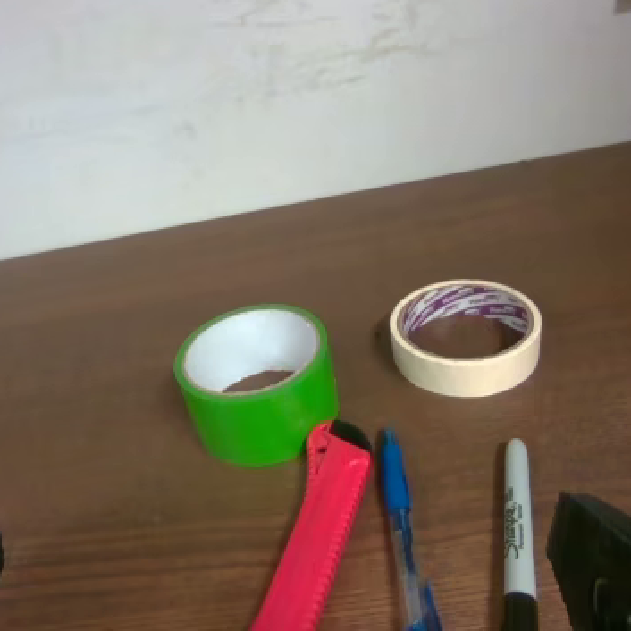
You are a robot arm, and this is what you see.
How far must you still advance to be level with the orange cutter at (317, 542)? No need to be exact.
Close to 13 centimeters.
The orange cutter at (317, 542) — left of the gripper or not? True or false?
false
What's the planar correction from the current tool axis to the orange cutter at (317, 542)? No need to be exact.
Move 2 centimeters right and 14 centimeters down.
